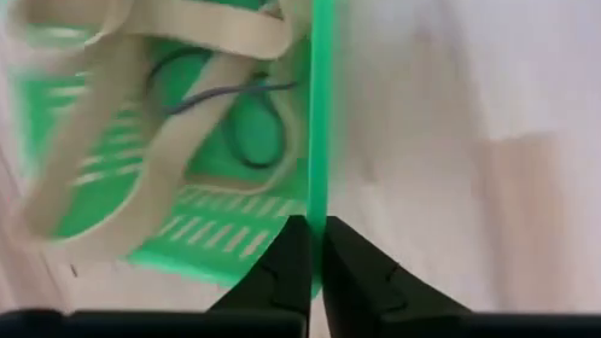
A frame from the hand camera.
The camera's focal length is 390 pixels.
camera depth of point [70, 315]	0.03 m
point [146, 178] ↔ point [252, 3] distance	0.08 m
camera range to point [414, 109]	0.16 m
